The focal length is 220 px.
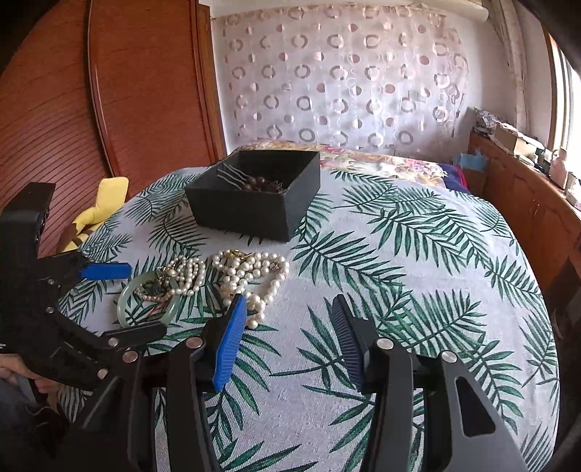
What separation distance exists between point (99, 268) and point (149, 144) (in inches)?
38.35

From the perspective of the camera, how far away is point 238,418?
0.348 ft

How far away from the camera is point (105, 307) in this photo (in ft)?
0.572

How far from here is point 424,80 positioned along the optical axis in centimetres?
124.6

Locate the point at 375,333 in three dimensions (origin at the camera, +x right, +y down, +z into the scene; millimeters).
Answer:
(37, 38, 85)

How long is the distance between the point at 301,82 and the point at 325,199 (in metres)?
1.954

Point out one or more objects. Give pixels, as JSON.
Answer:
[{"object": "large pearl necklace", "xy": [251, 276]}]

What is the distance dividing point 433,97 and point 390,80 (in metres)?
0.409

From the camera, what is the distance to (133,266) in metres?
0.221

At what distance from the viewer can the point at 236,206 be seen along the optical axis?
8.71 inches

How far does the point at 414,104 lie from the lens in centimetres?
143.3

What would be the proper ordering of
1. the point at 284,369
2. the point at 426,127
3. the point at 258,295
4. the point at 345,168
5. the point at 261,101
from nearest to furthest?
the point at 284,369 < the point at 258,295 < the point at 345,168 < the point at 426,127 < the point at 261,101

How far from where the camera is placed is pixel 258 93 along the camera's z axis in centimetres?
181.1

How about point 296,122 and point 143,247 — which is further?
point 296,122

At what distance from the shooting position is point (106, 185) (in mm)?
480

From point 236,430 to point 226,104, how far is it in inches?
99.21

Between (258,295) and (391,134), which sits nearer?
(258,295)

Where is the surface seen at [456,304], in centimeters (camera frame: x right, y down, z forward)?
(14.5, 5.1, 15.0)
